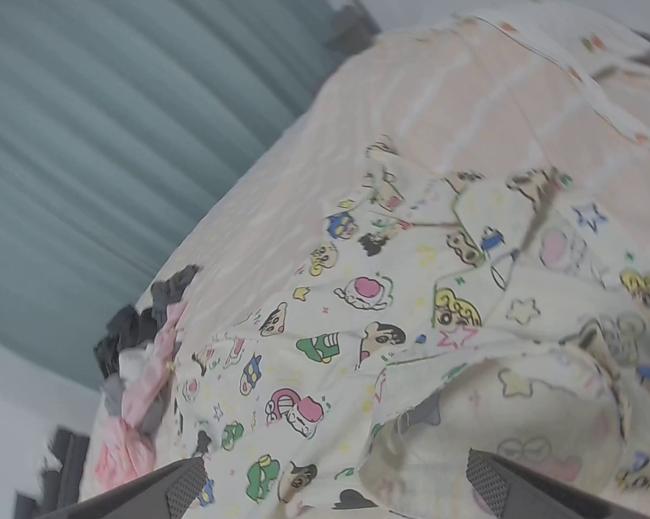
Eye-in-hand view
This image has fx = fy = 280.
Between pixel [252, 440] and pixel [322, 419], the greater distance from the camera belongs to pixel [252, 440].
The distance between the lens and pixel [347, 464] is 0.160 m.
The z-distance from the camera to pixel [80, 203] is 1.306 m.
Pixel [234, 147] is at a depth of 1.422 m.
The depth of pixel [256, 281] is 0.469 m.
